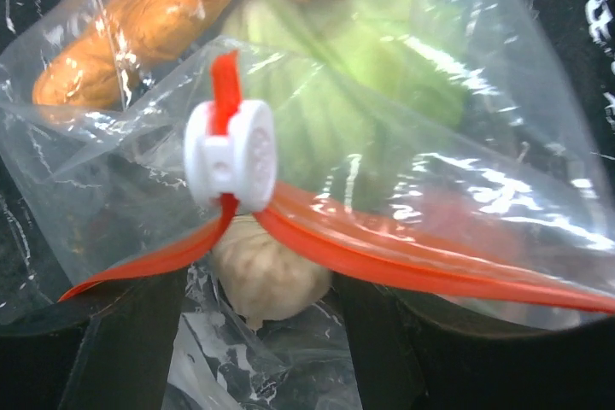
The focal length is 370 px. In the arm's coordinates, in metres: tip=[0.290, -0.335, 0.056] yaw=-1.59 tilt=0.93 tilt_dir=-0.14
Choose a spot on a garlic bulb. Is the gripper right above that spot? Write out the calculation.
Garlic bulb: pixel (250, 262)
Spot straight below the gripper: (259, 252)
Gap right in the picture ≈ -0.007 m
Gap up in the picture ≈ -0.001 m
Picture right, in the arm's axes = (cos(yaw), sin(yaw)) = (cos(-1.59), sin(-1.59)) = (-0.019, -1.000)
Picture up, in the arm's axes = (-sin(yaw), cos(yaw)) = (1.000, -0.019)
Move = gap right × picture right + gap up × picture up = -0.007 × (-0.019, -1.000) + (-0.001) × (1.000, -0.019) = (-0.001, 0.007) m
Goal = tip + move = (0.290, -0.335) + (-0.001, 0.007) = (0.289, -0.328) m
Distance to move = √((-0.001)² + 0.007²) = 0.007 m
Lined up (within 0.02 m)? 0.007 < 0.02, so yes
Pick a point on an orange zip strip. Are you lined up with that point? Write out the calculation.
Orange zip strip: pixel (364, 264)
Spot straight below the gripper: (259, 252)
Gap right in the picture ≈ 0.025 m
Gap up in the picture ≈ -0.001 m
Picture right, in the arm's axes = (cos(yaw), sin(yaw)) = (cos(-1.59), sin(-1.59)) = (-0.019, -1.000)
Picture up, in the arm's axes = (-sin(yaw), cos(yaw)) = (1.000, -0.019)
Move = gap right × picture right + gap up × picture up = 0.025 × (-0.019, -1.000) + (-0.001) × (1.000, -0.019) = (-0.001, -0.025) m
Goal = tip + move = (0.290, -0.335) + (-0.001, -0.025) = (0.289, -0.360) m
Distance to move = √((-0.001)² + (-0.025)²) = 0.025 m
Lined up (within 0.02 m)? 0.025 ≥ 0.02, so no
